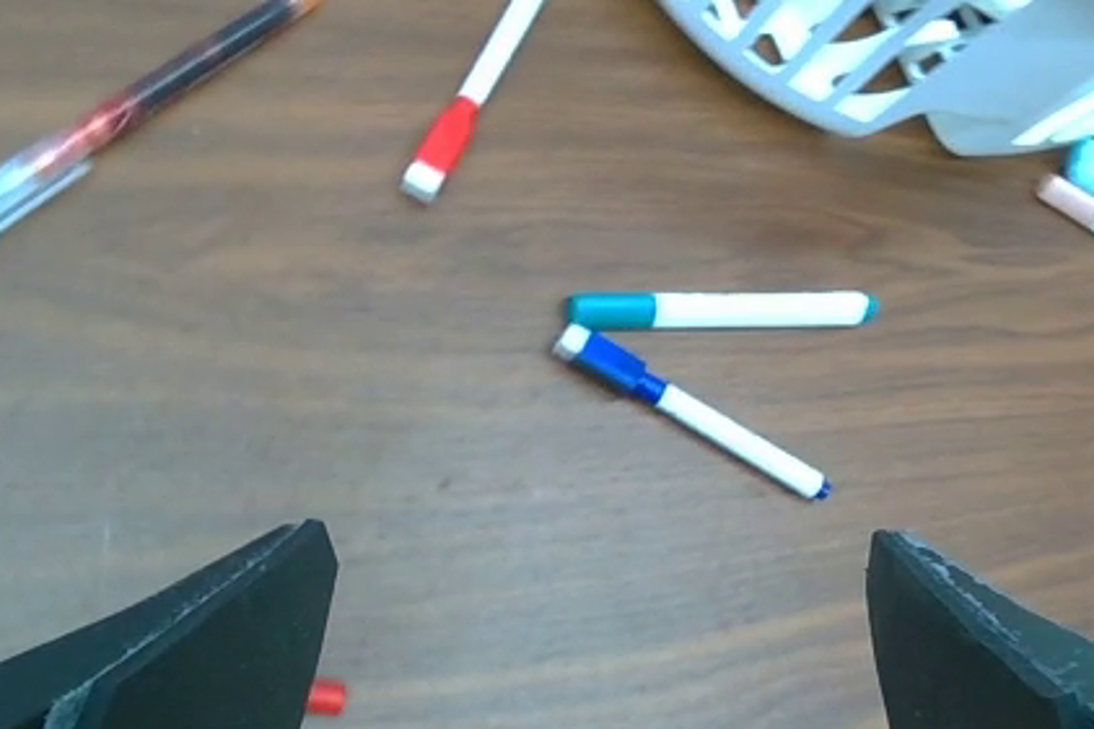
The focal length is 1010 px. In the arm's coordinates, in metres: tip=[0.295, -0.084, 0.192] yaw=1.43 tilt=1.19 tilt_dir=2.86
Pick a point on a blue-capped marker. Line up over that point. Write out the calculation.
Blue-capped marker: at (688, 406)
Spot straight below the gripper: (425, 636)
Error right in the image ~ 0.084 m
Error up in the image ~ 0.079 m
Image right, in the arm's axes = (cos(yaw), sin(yaw)) = (cos(1.43), sin(1.43)) = (0.140, 0.990)
Image up, in the arm's axes = (-sin(yaw), cos(yaw)) = (-0.990, 0.140)
Move = error right * image right + error up * image up = 0.084 * (0.140, 0.990) + 0.079 * (-0.990, 0.140) = (-0.066, 0.094) m
New position = tip + move = (0.295, -0.084) + (-0.066, 0.094) = (0.229, 0.010) m
Length of the move = sqrt((-0.066)**2 + 0.094**2) = 0.115 m
Lined up before the move (within 0.02 m)? 0.115 >= 0.02, so no
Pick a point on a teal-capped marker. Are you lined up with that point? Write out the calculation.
Teal-capped marker: at (719, 310)
Spot straight below the gripper: (425, 636)
Error right in the image ~ 0.096 m
Error up in the image ~ 0.116 m
Image right, in the arm's axes = (cos(yaw), sin(yaw)) = (cos(1.43), sin(1.43)) = (0.140, 0.990)
Image up, in the arm's axes = (-sin(yaw), cos(yaw)) = (-0.990, 0.140)
Move = error right * image right + error up * image up = 0.096 * (0.140, 0.990) + 0.116 * (-0.990, 0.140) = (-0.101, 0.111) m
New position = tip + move = (0.295, -0.084) + (-0.101, 0.111) = (0.194, 0.027) m
Length of the move = sqrt((-0.101)**2 + 0.111**2) = 0.150 m
Lined up (within 0.02 m)? 0.150 >= 0.02, so no
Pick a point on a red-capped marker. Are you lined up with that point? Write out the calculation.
Red-capped marker: at (475, 84)
Spot straight below the gripper: (425, 636)
Error right in the image ~ 0.003 m
Error up in the image ~ 0.188 m
Image right, in the arm's axes = (cos(yaw), sin(yaw)) = (cos(1.43), sin(1.43)) = (0.140, 0.990)
Image up, in the arm's axes = (-sin(yaw), cos(yaw)) = (-0.990, 0.140)
Move = error right * image right + error up * image up = 0.003 * (0.140, 0.990) + 0.188 * (-0.990, 0.140) = (-0.186, 0.029) m
New position = tip + move = (0.295, -0.084) + (-0.186, 0.029) = (0.109, -0.055) m
Length of the move = sqrt((-0.186)**2 + 0.029**2) = 0.188 m
Lined up (within 0.02 m)? 0.188 >= 0.02, so no
